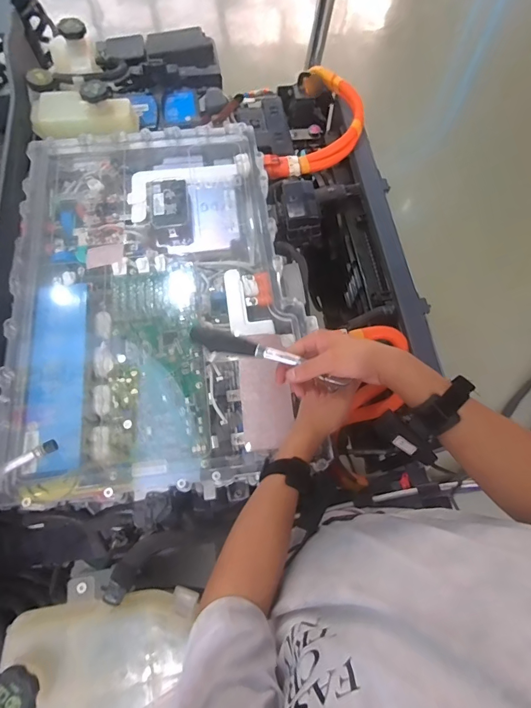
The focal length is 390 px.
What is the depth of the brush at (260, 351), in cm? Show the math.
Edges: (189, 332), (346, 380)
Physical size across the line of sight ≈ 19.2 cm
Apparent size = √((346 − 189)² + (380 − 332)²) = 164 px
Distance = focal length × physical size / apparent size = 390 × 19.2 / 164 = 45.7 cm
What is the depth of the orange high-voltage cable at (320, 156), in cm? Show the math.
Edges: (330, 70), (272, 180)
Physical size across the line of sight ≈ 27.0 cm
Apparent size = √((330 − 272)² + (180 − 70)²) = 124 px
Distance = focal length × physical size / apparent size = 390 × 27.0 / 124 = 84.9 cm
